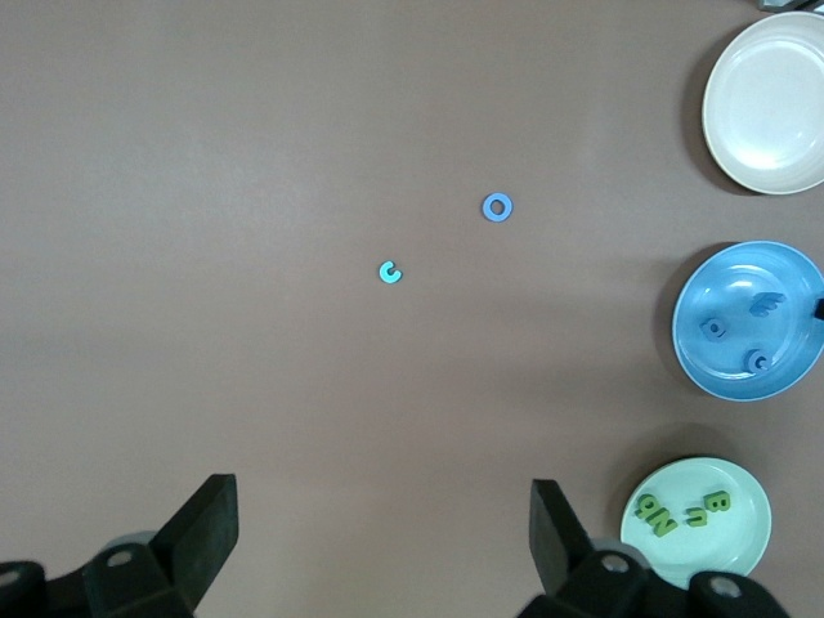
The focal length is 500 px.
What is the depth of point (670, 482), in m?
0.647
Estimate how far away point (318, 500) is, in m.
0.638
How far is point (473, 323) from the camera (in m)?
0.614
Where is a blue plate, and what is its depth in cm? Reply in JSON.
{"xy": [748, 331], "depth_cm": 62.3}
